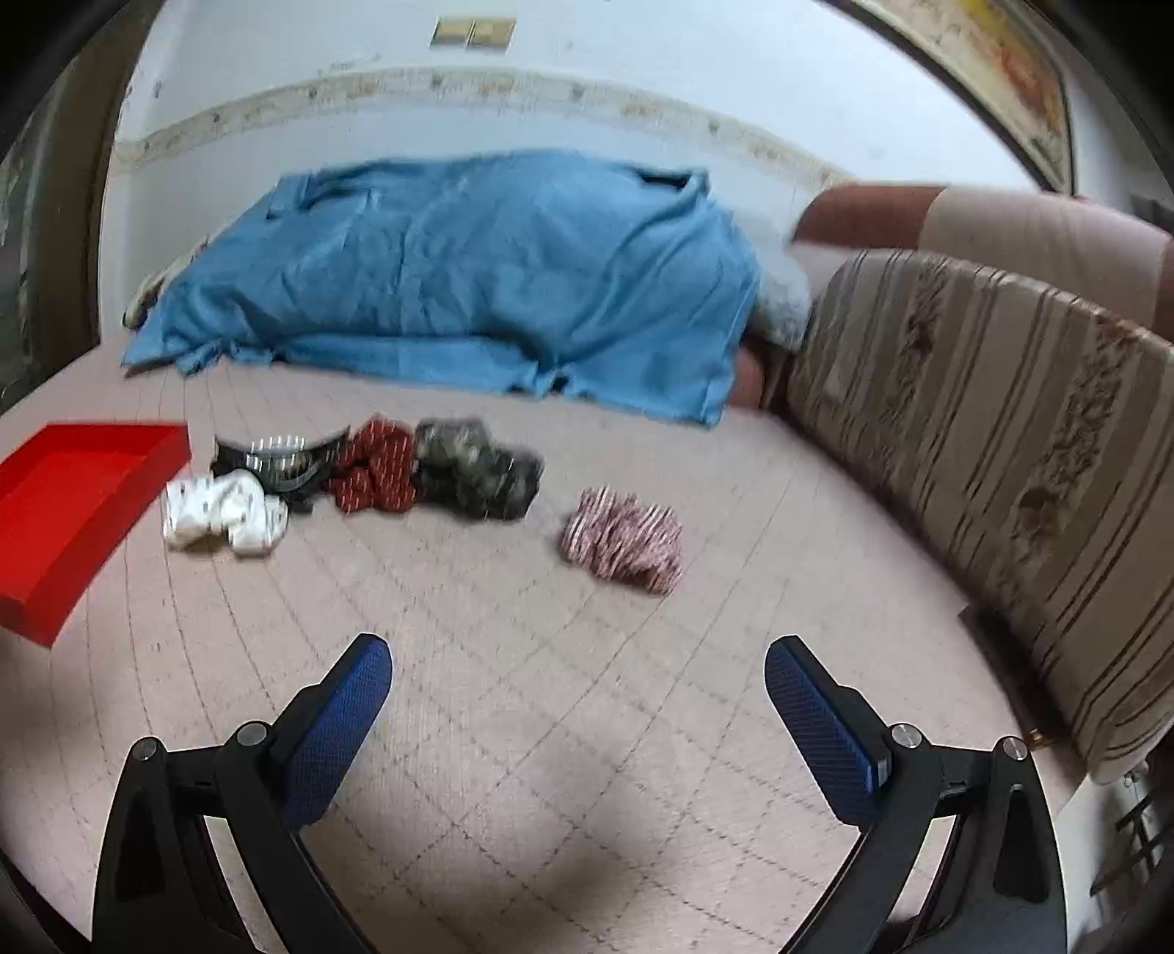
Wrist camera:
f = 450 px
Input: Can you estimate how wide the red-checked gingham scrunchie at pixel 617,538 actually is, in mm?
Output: 77 mm
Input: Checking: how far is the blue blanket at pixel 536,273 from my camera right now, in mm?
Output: 535 mm
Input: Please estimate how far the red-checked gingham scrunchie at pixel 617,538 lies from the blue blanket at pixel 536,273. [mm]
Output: 422 mm
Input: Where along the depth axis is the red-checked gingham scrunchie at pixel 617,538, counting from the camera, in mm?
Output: 279 mm
